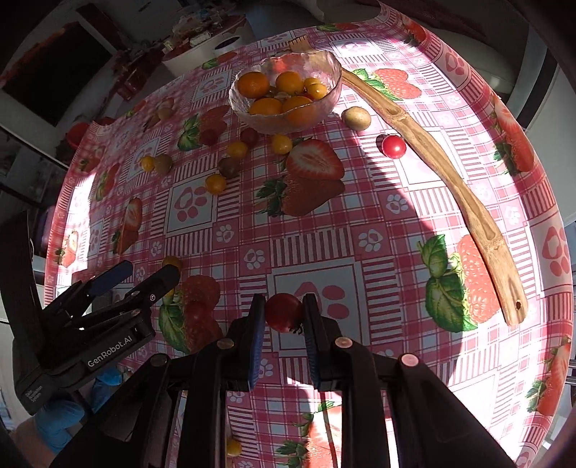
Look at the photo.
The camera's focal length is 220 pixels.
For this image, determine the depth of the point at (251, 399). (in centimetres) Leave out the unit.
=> 15.9
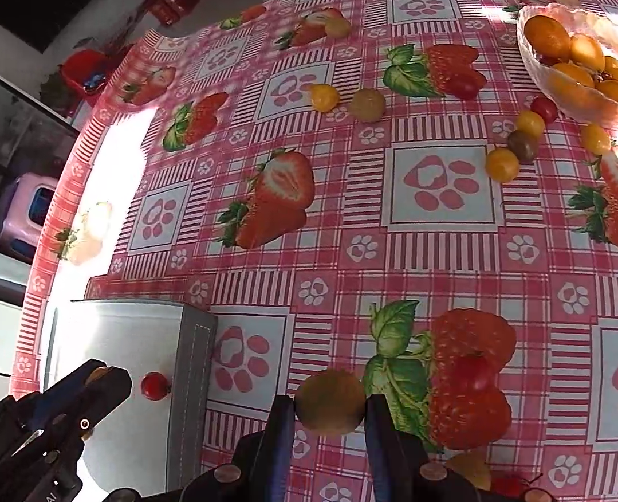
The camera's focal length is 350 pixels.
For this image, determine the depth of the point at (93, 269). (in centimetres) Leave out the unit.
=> 34.9
